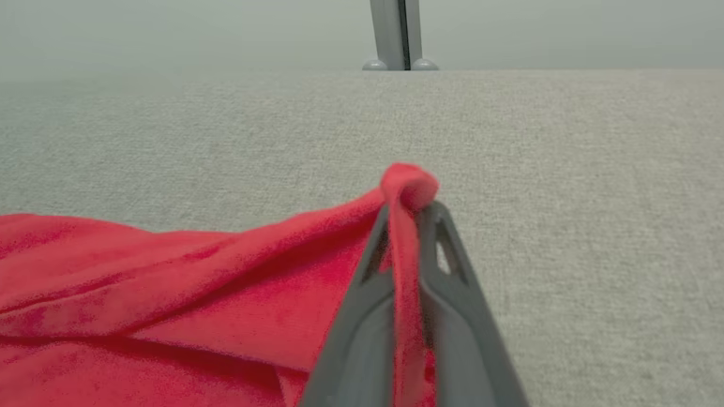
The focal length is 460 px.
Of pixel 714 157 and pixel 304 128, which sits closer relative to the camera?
pixel 714 157

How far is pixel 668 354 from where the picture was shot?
141 millimetres

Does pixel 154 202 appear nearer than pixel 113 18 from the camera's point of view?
Yes

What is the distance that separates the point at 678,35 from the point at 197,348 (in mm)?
613

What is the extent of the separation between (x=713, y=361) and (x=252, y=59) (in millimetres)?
667

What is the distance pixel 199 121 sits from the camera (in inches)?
12.17

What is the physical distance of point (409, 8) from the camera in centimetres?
58.5

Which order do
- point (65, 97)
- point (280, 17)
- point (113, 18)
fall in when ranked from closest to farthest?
point (65, 97)
point (280, 17)
point (113, 18)

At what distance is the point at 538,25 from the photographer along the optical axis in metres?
0.55

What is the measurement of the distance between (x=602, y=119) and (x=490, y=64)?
0.38 meters

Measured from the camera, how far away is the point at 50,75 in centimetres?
81.1

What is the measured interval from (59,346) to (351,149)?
0.15 meters

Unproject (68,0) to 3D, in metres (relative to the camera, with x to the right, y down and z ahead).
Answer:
(-0.426, -0.297, 0.703)

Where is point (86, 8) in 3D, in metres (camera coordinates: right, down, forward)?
(-0.401, -0.286, 0.705)

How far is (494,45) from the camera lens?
582 millimetres

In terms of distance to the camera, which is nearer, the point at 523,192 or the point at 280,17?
the point at 523,192

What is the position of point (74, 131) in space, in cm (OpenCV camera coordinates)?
(-18.8, -4.8, 32.2)

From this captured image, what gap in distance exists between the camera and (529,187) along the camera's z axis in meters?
0.21

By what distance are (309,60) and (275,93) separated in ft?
1.12

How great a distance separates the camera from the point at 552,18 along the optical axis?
1.766ft

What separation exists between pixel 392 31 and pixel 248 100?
0.35 meters

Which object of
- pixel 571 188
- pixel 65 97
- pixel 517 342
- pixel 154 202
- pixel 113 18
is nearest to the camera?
pixel 517 342

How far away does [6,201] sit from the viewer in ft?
0.86
